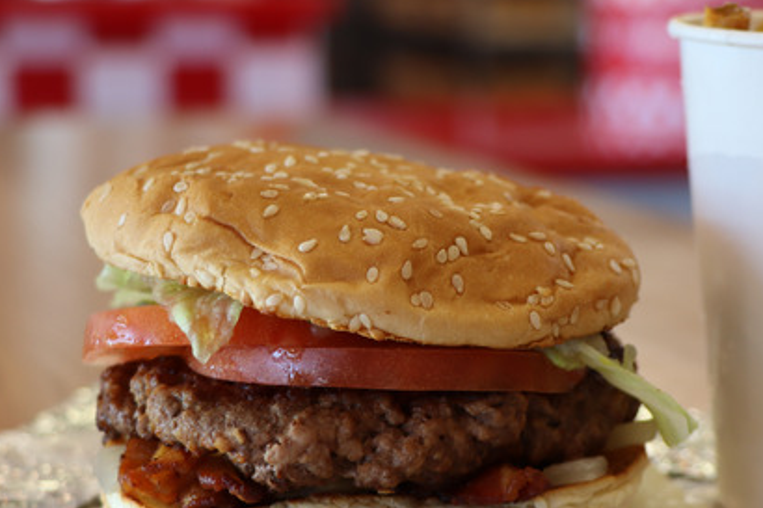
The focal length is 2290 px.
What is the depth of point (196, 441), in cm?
44.5
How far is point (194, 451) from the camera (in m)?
0.447
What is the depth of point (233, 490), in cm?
43.7
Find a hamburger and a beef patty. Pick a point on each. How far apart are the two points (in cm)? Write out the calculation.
Hamburger: pixel (361, 371), depth ≈ 43.2 cm
Beef patty: pixel (354, 428), depth ≈ 43.6 cm
Difference in the image plane ≈ 1.1 cm
Depth difference = 43.6 − 43.2 = 0.4 cm
Distance = √(difference in the image plane² + depth difference²) = √(1.1² + 0.4²) = 1.2 cm
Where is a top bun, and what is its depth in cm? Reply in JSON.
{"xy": [367, 242], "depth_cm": 43.2}
